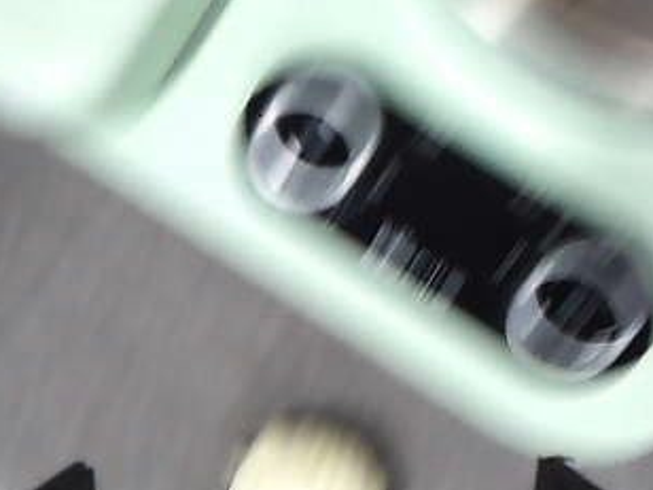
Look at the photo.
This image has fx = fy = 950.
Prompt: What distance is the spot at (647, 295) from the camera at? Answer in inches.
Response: The depth is 10.5 in.

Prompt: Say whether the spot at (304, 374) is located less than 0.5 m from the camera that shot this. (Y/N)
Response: Y

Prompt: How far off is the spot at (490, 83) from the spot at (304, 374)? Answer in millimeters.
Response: It comes to 126 mm.

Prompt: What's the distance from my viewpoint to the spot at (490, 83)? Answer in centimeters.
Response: I'd estimate 27.1 cm.

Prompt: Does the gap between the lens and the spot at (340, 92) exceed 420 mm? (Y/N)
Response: N

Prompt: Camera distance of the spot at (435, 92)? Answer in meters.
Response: Roughly 0.273 m from the viewpoint.

